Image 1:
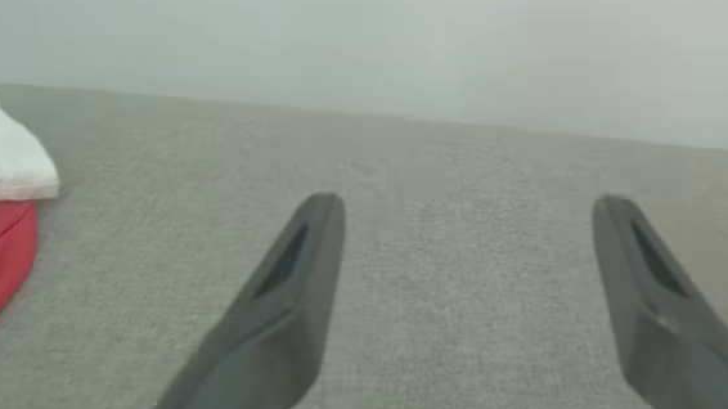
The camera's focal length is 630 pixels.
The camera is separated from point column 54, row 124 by 33.9 cm.
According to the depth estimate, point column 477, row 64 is 52.4 cm from the camera.
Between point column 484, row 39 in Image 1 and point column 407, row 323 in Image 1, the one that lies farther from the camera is point column 484, row 39 in Image 1.
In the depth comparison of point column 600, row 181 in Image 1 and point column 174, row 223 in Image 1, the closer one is point column 174, row 223 in Image 1.
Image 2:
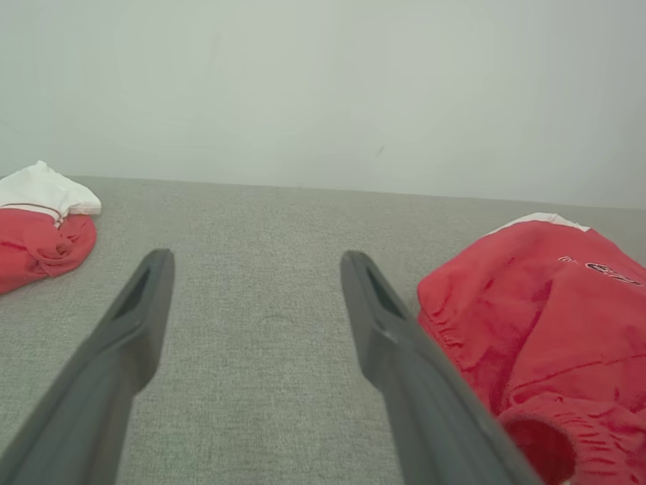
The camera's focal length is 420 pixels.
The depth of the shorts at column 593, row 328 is 27.0 cm.
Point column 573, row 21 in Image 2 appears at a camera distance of 65.6 cm.
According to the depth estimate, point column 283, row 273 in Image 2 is 31.1 cm from the camera.
